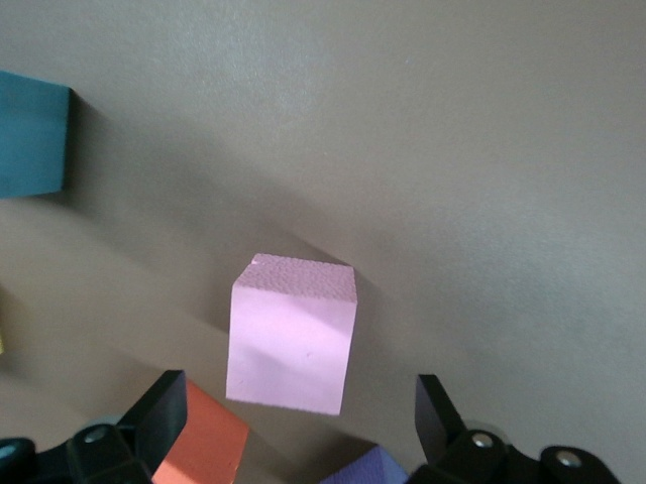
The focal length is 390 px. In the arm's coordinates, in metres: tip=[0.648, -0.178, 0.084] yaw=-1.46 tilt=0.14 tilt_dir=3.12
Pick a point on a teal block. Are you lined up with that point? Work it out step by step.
Teal block: at (33, 130)
Going straight down, the gripper lands at: (305, 365)
Offset right in the picture ≈ -0.140 m
Offset up in the picture ≈ 0.114 m
Picture right, in the arm's axes = (cos(yaw), sin(yaw)) = (cos(-1.46), sin(-1.46)) = (0.111, -0.994)
Picture up, in the arm's axes = (-sin(yaw), cos(yaw)) = (0.994, 0.111)
Move = offset right × picture right + offset up × picture up = -0.140 × (0.111, -0.994) + 0.114 × (0.994, 0.111) = (0.098, 0.152) m
Goal = tip + move = (0.648, -0.178) + (0.098, 0.152) = (0.746, -0.026) m
Length of the move = √(0.098² + 0.152²) = 0.181 m
Lined up (within 0.02 m)? 0.181 ≥ 0.02, so no
